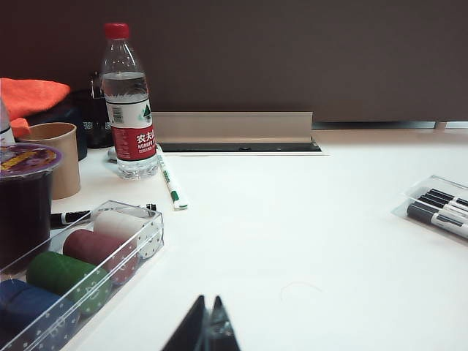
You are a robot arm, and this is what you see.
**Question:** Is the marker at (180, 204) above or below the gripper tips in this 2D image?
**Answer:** Above

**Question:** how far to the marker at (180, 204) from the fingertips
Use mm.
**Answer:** Approximately 369 mm

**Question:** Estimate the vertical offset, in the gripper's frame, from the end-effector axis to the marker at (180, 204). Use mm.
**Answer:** Down: 176 mm

